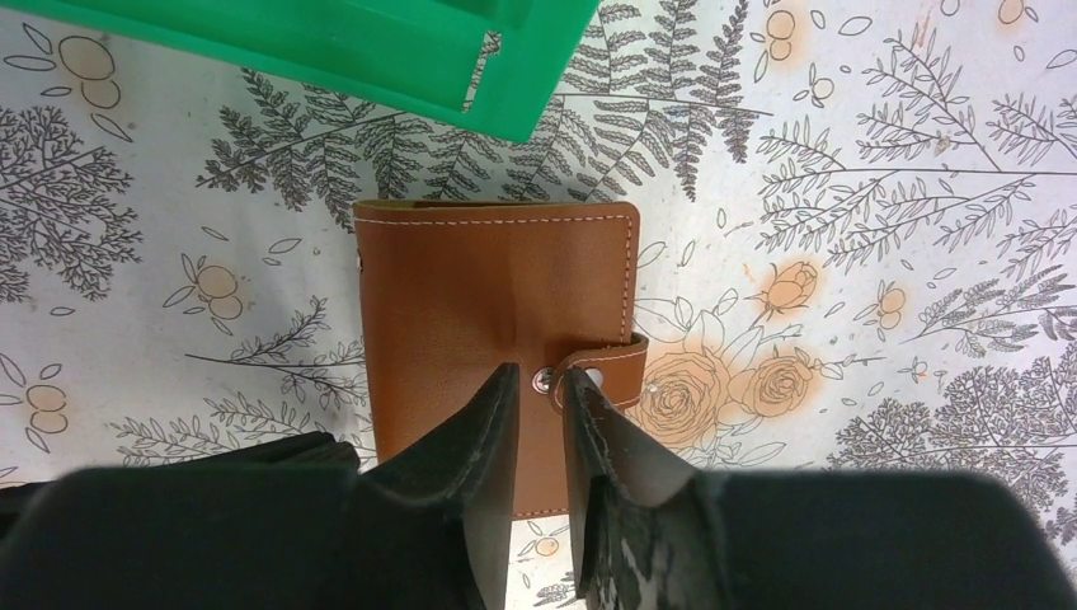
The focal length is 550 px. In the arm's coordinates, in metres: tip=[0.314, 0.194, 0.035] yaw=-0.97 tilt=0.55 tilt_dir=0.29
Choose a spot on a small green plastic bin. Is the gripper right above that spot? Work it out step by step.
Small green plastic bin: pixel (386, 51)
Spot straight below the gripper: (532, 355)
Offset right in the image: about -0.033 m
Offset up in the image: about 0.079 m
Image right, in the arm's axes = (cos(yaw), sin(yaw)) = (cos(-0.97), sin(-0.97)) = (0.565, -0.825)
Image up, in the arm's axes = (-sin(yaw), cos(yaw)) = (0.825, 0.565)
Move = offset right * image right + offset up * image up = -0.033 * (0.565, -0.825) + 0.079 * (0.825, 0.565) = (0.047, 0.072) m
Goal = tip + move = (0.314, 0.194) + (0.047, 0.072) = (0.361, 0.266) m
Distance to move = sqrt(0.047^2 + 0.072^2) = 0.086 m
Lined up (within 0.02 m)? 0.086 >= 0.02, so no
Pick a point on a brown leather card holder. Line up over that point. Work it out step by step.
Brown leather card holder: pixel (499, 280)
Spot straight below the gripper: (532, 355)
Offset right in the image: about -0.009 m
Offset up in the image: about 0.023 m
Image right, in the arm's axes = (cos(yaw), sin(yaw)) = (cos(-0.97), sin(-0.97)) = (0.565, -0.825)
Image up, in the arm's axes = (-sin(yaw), cos(yaw)) = (0.825, 0.565)
Move = offset right * image right + offset up * image up = -0.009 * (0.565, -0.825) + 0.023 * (0.825, 0.565) = (0.014, 0.020) m
Goal = tip + move = (0.314, 0.194) + (0.014, 0.020) = (0.328, 0.214) m
Distance to move = sqrt(0.014^2 + 0.020^2) = 0.024 m
Lined up to begin with (within 0.02 m)? 0.024 >= 0.02, so no
